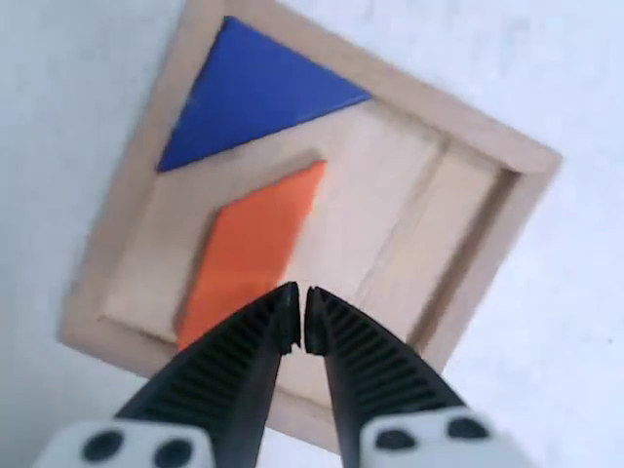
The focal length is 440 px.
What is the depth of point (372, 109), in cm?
13.8
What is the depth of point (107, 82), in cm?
13.3
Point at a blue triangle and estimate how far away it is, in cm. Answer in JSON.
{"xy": [253, 93], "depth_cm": 13.5}
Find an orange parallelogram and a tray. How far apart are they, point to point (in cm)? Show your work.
Orange parallelogram: pixel (249, 244), depth ≈ 14.6 cm
Tray: pixel (457, 244), depth ≈ 15.0 cm
Offset in the image plane ≈ 7.0 cm
Depth offset = 15.0 - 14.6 = 0.4 cm
Total distance = √(offset in the image plane² + depth offset²) = √(7.0² + 0.4²) = 7.0 cm
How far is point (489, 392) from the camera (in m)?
0.16
